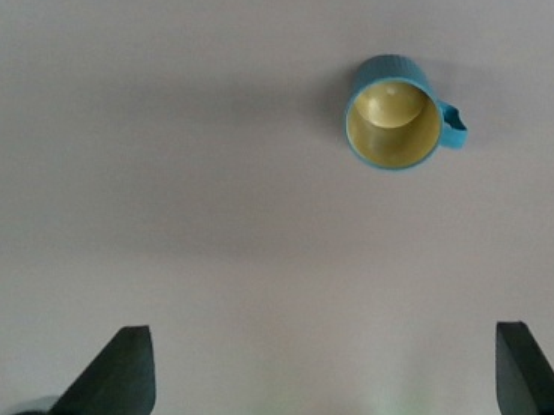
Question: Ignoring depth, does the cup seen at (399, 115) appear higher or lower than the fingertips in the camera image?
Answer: Higher

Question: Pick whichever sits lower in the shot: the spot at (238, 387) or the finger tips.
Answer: The spot at (238, 387)

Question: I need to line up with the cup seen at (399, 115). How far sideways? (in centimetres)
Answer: 5.0 cm right

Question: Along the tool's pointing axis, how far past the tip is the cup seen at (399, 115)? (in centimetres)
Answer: 40.9 cm

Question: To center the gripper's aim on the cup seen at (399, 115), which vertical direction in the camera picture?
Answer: Up

